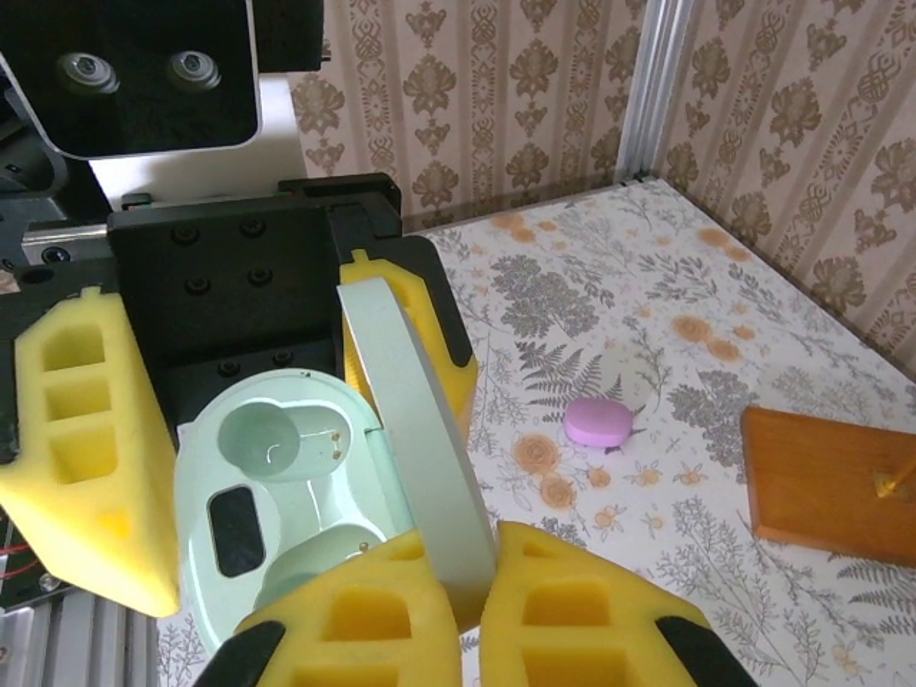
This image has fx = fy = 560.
<question>width of the small purple case at [598, 422]? Write numbers in words.</question>
<answer>Six centimetres.</answer>
